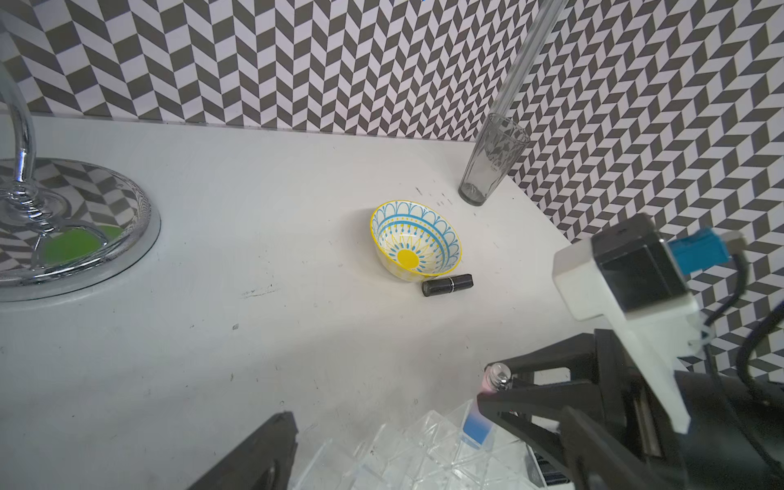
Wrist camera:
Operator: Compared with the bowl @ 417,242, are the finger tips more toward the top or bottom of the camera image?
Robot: bottom
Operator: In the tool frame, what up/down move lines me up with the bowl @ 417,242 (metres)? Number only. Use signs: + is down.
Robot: 0.07
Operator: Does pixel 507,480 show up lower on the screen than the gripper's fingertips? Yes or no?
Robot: yes
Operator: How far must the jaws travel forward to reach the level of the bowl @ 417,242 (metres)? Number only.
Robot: 0.31
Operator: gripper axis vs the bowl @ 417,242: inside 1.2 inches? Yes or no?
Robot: no
